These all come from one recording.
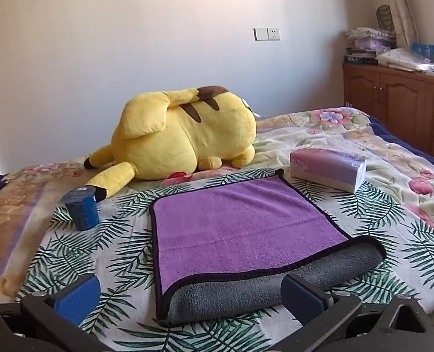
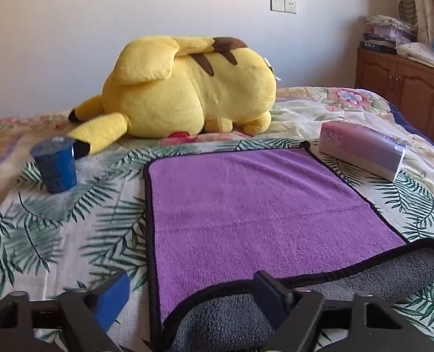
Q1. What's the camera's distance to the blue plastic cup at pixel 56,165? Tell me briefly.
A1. I'd estimate 32.9 centimetres.

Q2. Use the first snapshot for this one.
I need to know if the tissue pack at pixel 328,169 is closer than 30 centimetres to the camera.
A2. no

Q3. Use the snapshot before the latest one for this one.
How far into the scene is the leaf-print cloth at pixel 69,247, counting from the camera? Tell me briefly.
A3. Roughly 42.4 centimetres.

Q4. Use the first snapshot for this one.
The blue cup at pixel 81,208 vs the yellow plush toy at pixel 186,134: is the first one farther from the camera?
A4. no

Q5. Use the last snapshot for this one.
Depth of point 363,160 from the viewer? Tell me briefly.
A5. Looks like 43.4 centimetres.

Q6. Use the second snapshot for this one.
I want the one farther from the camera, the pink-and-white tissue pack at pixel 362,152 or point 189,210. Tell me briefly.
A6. Probably the pink-and-white tissue pack at pixel 362,152.

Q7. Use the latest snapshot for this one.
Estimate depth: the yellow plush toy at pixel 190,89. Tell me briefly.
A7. Estimated at 55.5 centimetres.

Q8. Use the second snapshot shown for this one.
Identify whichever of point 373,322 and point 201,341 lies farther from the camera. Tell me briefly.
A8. I think point 201,341.

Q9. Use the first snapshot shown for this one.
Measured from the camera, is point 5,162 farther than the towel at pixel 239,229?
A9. yes

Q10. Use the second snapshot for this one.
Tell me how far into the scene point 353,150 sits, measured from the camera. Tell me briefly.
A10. 44.2 centimetres.

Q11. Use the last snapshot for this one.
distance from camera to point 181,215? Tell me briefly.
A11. 30.3 centimetres, roughly.

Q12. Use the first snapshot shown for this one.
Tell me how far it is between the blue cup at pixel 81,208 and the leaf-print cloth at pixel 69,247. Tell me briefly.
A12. Looks like 7.4 centimetres.

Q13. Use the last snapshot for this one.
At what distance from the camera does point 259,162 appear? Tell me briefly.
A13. Around 43.3 centimetres.

